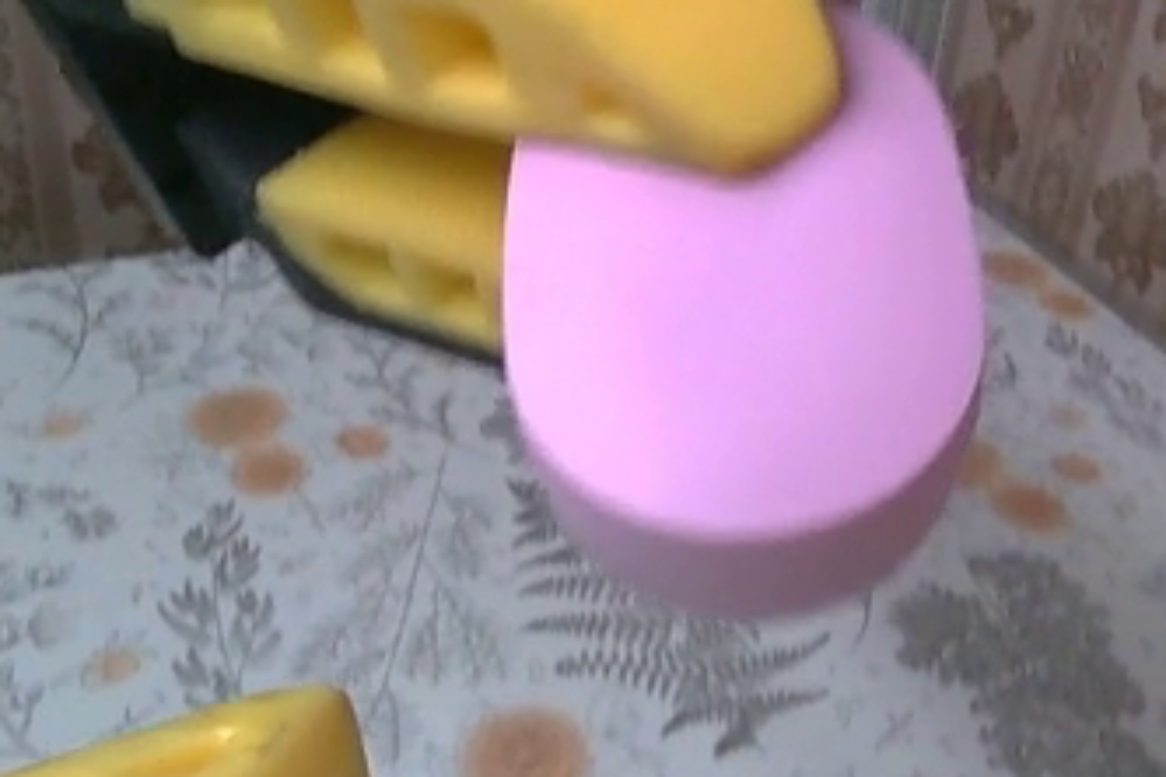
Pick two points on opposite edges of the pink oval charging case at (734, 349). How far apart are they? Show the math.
Real size ≈ 3.9 cm
Opposite edges: (522, 439), (974, 248)
Apparent size = √((974 - 522)² + (439 - 248)²) = 491 px
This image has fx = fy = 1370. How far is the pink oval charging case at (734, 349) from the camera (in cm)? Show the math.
Depth = focal length · real size / apparent size = 1370 · 3.9 / 491 = 10.9 cm
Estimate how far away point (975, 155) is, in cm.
89.3
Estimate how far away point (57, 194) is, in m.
0.709
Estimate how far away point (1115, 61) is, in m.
0.768
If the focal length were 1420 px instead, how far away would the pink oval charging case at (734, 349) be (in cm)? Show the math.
Depth = focal length · real size / apparent size = 1420 · 3.9 / 491 = 11.3 cm
